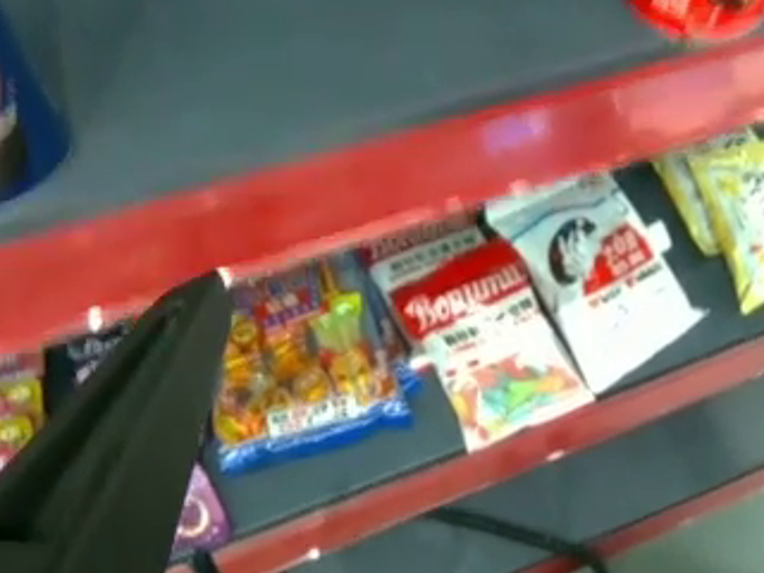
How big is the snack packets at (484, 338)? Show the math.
Actual size ≈ 16.5 cm
Edge pixels: (446, 263), (530, 426)
Size in the image = √((530 − 446)² + (426 − 263)²) = 183 px
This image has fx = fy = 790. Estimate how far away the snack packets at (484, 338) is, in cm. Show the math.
Distance from the camera = focal length × actual size ÷ size in the image = 790 × 16.5 ÷ 183 = 71.2 cm
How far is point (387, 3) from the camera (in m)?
0.35
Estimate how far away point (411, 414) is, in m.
0.69
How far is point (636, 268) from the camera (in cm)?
73.5
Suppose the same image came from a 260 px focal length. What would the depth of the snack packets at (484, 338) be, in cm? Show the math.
Distance from the camera = focal length × actual size ÷ size in the image = 260 × 16.5 ÷ 183 = 23.4 cm
